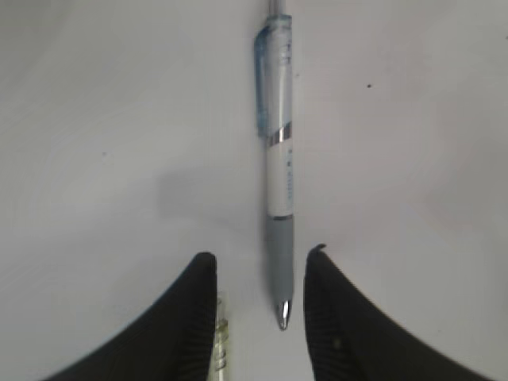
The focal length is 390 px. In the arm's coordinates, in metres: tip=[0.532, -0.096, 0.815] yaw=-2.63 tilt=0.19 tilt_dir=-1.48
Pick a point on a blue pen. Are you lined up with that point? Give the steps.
Blue pen: pixel (279, 182)
Spot straight below the gripper: (249, 223)
Error right in the image ≈ 0.012 m
Error up in the image ≈ 0.020 m
Image right, in the arm's axes = (cos(yaw), sin(yaw)) = (cos(-2.63), sin(-2.63)) = (-0.872, -0.490)
Image up, in the arm's axes = (-sin(yaw), cos(yaw)) = (0.490, -0.872)
Move = error right × image right + error up × image up = 0.012 × (-0.872, -0.490) + 0.020 × (0.490, -0.872) = (-0.001, -0.023) m
Target = tip + move = (0.532, -0.096) + (-0.001, -0.023) = (0.531, -0.119) m
Distance to move = √((-0.001)² + (-0.023)²) = 0.023 m
Lined up (within 0.02 m)? 0.023 ≥ 0.02, so no
